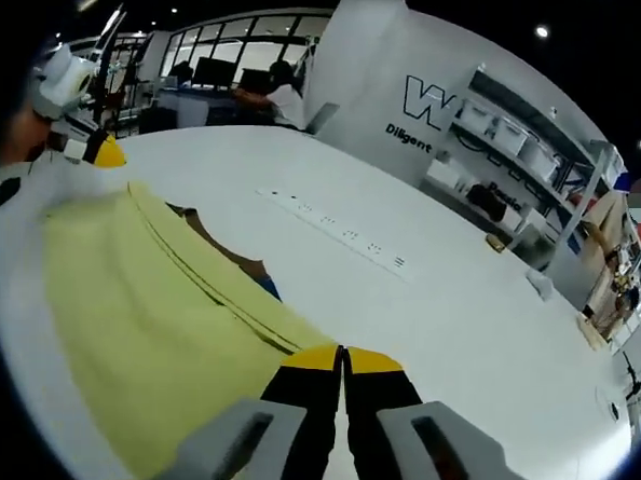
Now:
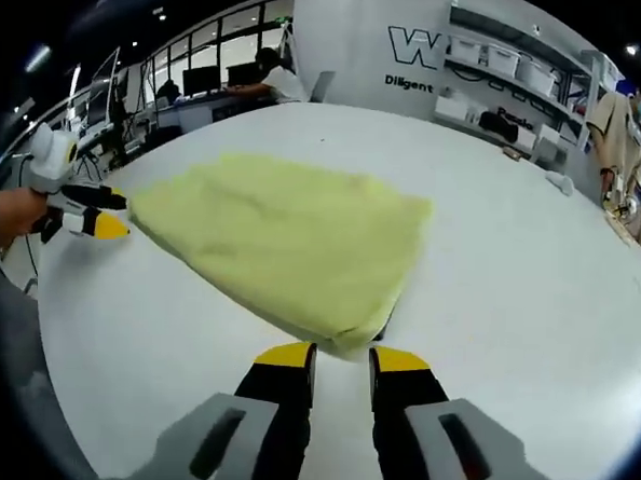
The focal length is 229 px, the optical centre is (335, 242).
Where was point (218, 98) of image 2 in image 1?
[221, 97]
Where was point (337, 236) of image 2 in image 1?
[203, 384]
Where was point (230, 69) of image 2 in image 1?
[245, 71]
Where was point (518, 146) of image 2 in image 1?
[501, 226]
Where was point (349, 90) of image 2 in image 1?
[348, 128]
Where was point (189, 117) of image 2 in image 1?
[187, 106]
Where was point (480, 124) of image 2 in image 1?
[468, 196]
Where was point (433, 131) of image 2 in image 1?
[415, 201]
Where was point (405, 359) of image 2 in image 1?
on the gripper
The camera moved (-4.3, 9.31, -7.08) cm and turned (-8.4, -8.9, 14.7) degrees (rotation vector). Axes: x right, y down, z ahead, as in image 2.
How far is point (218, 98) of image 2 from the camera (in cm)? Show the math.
In image 1: (221, 97)
Lens distortion: too large to triangulate
Depth ~ 163.1 cm
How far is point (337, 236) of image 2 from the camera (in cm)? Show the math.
In image 1: (203, 384)
Lens distortion: too large to triangulate
Depth ~ 19.8 cm
